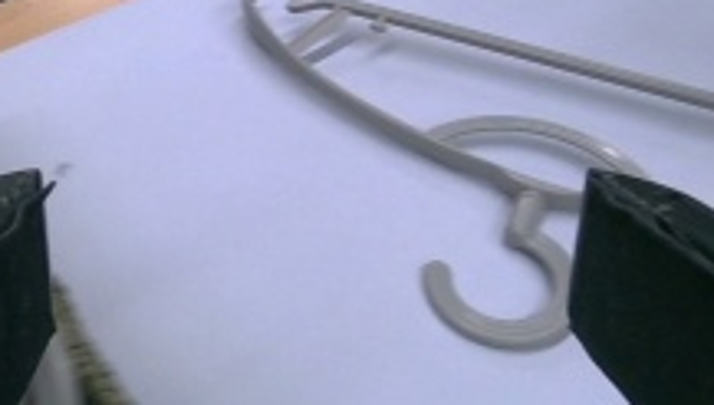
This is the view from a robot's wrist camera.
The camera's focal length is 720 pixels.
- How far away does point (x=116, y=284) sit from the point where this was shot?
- 11.9 in
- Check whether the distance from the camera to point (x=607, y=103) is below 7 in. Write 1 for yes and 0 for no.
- 0
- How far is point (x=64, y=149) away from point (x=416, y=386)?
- 8.5 in
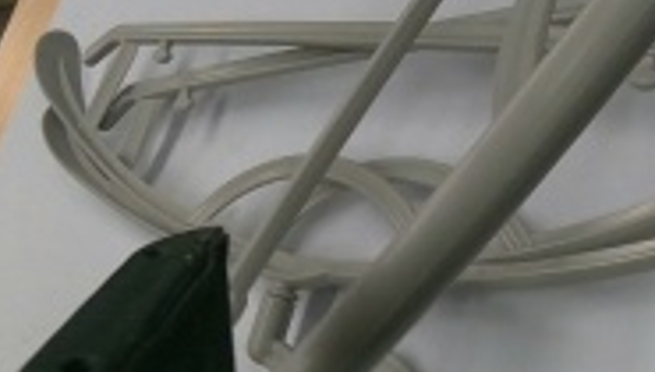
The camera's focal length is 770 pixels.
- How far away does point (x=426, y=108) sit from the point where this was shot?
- 12.1 in
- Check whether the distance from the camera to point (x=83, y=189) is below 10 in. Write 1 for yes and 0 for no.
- 0
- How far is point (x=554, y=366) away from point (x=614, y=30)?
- 6.1 in
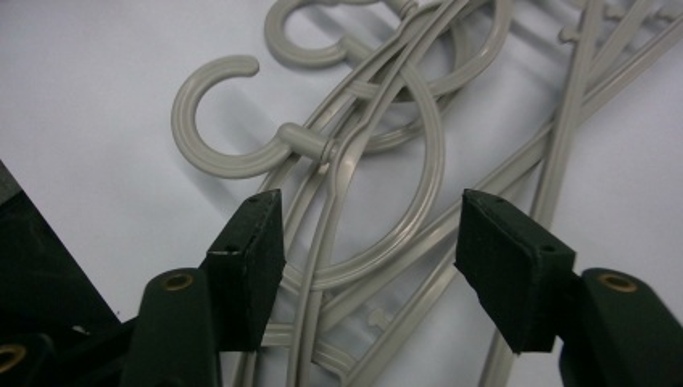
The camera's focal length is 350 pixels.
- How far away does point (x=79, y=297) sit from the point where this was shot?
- 10.4 in
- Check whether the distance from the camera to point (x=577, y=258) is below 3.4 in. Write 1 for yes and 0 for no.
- 0
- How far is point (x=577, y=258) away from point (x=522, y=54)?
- 5.1 in
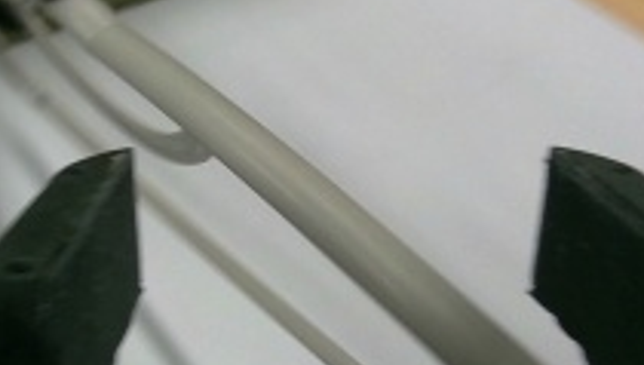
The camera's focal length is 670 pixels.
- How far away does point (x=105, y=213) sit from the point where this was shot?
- 3.3 in
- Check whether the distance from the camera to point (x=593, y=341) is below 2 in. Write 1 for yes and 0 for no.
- 0
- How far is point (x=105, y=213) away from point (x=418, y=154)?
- 11.5 in
